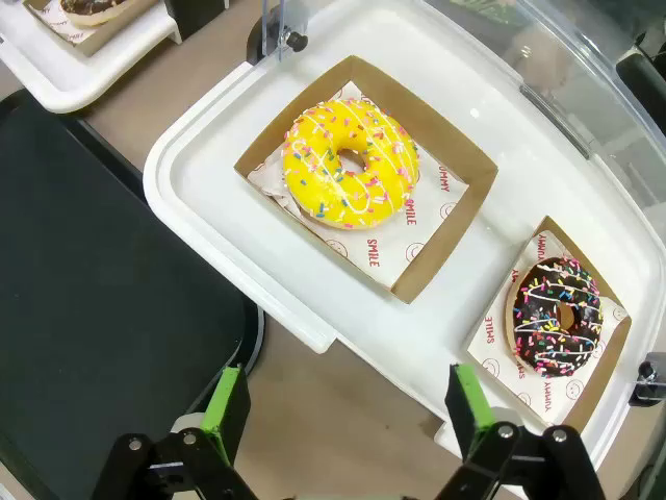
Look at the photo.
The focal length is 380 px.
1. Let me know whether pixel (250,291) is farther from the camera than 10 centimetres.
yes
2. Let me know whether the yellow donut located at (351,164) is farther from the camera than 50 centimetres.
no
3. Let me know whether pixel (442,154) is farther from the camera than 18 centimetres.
yes
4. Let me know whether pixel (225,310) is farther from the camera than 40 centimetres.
no
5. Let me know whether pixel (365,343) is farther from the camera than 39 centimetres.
no
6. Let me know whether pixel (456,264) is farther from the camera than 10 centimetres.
yes
